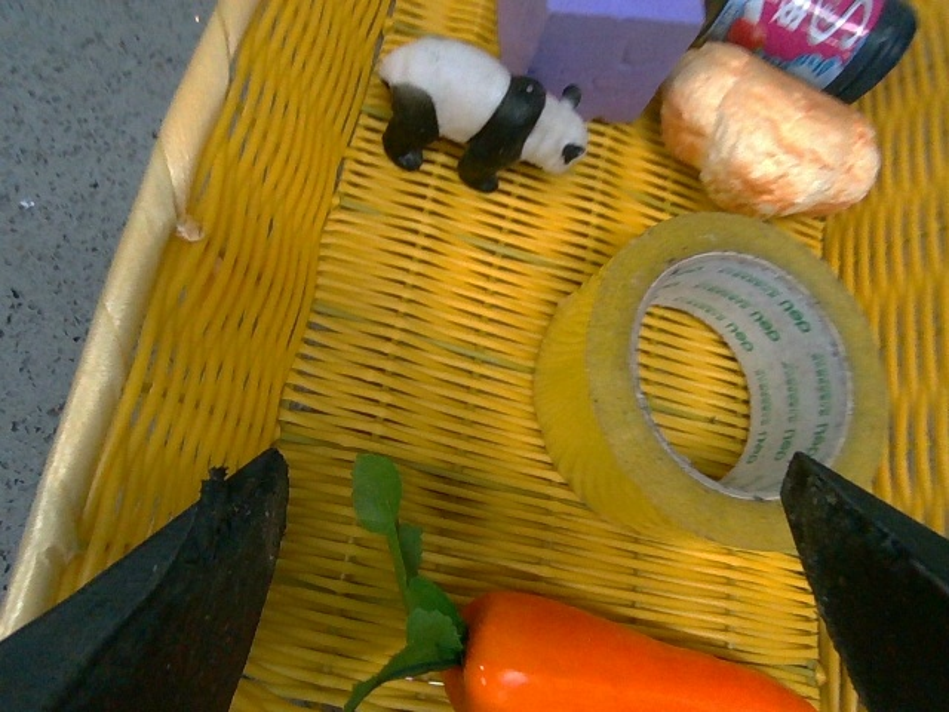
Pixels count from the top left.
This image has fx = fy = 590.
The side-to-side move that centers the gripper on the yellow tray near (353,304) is 53 millimetres left.
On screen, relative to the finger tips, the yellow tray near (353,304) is higher.
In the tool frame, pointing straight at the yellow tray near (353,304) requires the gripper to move down.
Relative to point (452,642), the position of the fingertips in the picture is higher.
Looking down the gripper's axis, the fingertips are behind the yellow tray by 115 millimetres.
